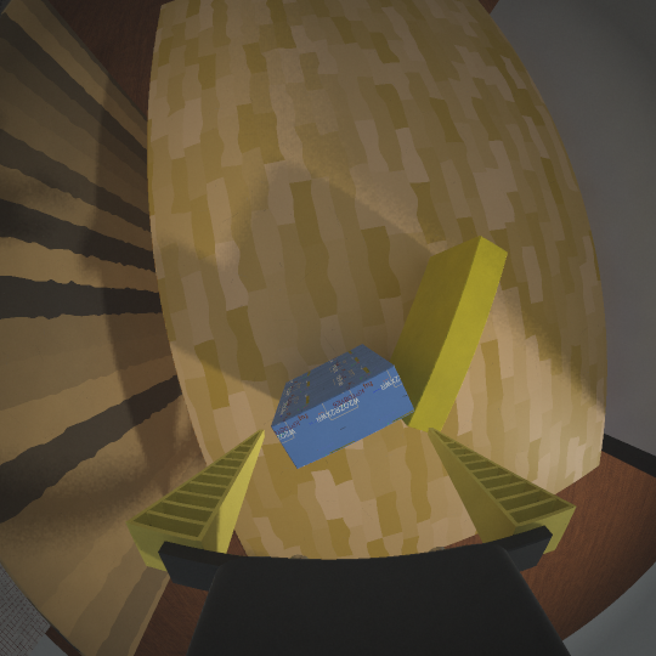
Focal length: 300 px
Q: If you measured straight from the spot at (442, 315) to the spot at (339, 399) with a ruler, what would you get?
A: Around 122 mm
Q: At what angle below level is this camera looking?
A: Around 86°
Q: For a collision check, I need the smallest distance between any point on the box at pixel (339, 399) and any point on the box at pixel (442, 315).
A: Around 8 mm
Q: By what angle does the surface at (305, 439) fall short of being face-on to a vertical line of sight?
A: Around 0°
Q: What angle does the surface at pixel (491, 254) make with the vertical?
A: Around 90°
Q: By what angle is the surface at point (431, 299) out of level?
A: Around 90°
